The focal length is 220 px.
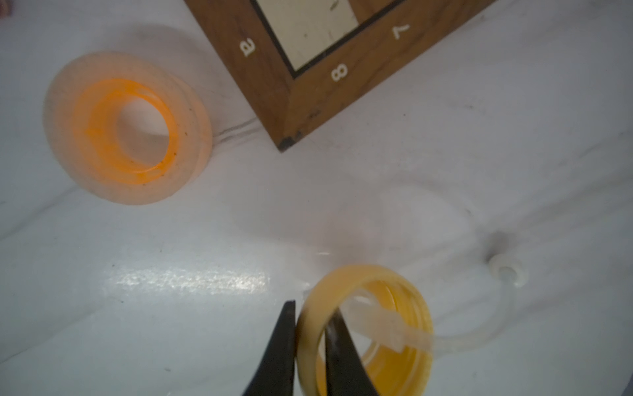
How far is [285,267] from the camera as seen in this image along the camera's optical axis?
0.124 metres

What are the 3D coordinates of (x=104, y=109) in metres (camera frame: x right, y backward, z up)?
(-0.080, -0.086, 0.029)

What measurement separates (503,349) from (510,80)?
7.05 inches

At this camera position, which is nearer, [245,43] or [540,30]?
[245,43]

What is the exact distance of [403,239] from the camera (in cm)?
13.3

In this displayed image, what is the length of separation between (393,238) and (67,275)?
16.9 centimetres

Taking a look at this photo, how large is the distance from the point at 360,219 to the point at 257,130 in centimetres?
7.1

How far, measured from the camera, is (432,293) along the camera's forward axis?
145 millimetres

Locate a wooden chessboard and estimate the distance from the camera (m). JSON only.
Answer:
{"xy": [325, 51], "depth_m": 0.079}

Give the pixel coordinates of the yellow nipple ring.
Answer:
(374, 329)

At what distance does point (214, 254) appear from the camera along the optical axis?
0.381 ft

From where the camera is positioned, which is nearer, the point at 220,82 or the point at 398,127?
the point at 220,82

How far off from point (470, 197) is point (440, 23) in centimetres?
9.1

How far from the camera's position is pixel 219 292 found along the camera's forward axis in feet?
0.397

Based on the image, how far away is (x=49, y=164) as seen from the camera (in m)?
0.096

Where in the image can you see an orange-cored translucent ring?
(127,127)

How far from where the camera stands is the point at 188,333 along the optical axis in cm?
12.3

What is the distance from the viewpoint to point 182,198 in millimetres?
107

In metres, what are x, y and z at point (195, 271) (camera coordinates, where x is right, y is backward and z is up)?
(-0.060, -0.116, -0.040)

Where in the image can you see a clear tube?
(479, 334)

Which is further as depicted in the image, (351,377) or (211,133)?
(211,133)
